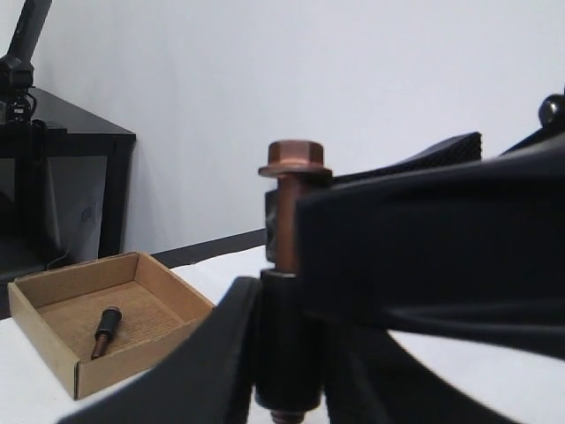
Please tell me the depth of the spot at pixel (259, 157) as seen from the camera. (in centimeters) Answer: Depth: 106.7 centimeters.
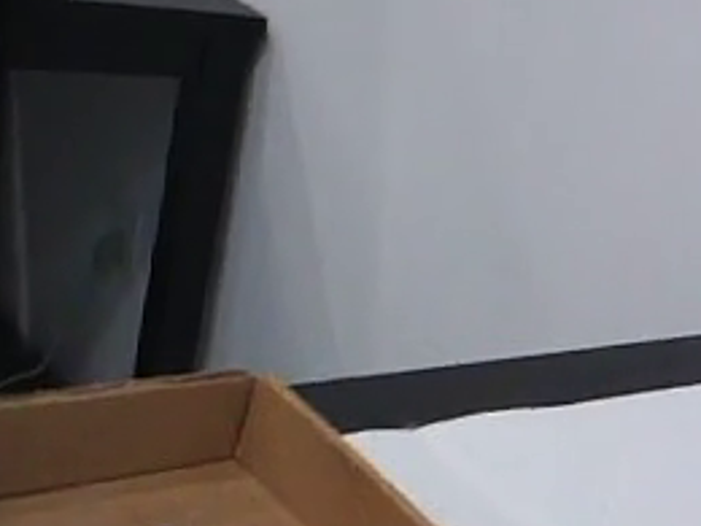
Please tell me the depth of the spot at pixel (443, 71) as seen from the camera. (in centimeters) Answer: Depth: 120.7 centimeters.
